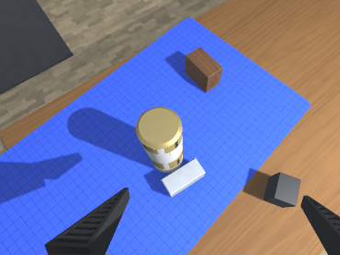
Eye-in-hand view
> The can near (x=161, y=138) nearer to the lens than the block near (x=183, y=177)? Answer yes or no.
Yes.
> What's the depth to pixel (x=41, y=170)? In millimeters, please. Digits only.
360
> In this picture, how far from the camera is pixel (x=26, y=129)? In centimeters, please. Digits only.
39.5
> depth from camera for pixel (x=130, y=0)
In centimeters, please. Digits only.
192.2
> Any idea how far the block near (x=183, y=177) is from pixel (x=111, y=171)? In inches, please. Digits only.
5.1
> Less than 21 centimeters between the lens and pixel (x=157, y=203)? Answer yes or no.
No.
